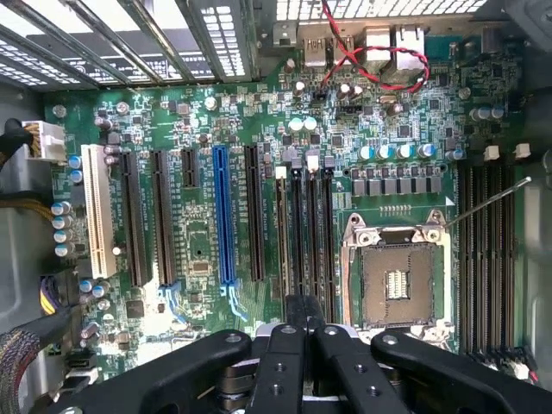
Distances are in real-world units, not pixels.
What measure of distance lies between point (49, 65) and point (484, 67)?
0.885ft

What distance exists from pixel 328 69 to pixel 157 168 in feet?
0.427

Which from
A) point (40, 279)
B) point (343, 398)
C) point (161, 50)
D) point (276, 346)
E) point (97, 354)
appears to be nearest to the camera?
point (343, 398)

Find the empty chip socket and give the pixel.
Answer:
(398, 279)

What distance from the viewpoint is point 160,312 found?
0.773 ft

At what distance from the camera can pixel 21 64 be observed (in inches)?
6.98

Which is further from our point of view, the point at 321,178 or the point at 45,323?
the point at 321,178

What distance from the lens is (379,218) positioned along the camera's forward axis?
9.21 inches

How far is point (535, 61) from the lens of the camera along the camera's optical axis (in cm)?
22.0

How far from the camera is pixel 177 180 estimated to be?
23.0 cm

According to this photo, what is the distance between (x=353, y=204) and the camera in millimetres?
233

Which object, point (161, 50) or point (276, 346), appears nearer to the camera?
point (276, 346)

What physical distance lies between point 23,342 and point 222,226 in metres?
0.119

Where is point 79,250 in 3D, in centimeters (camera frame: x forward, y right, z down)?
(22.9, -13.3, 2.7)

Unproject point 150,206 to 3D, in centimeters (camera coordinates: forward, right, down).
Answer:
(23.1, -8.5, -0.3)

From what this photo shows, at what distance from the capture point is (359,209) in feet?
0.765

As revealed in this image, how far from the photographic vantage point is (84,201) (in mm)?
226

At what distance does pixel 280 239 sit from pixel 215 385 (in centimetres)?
13.9
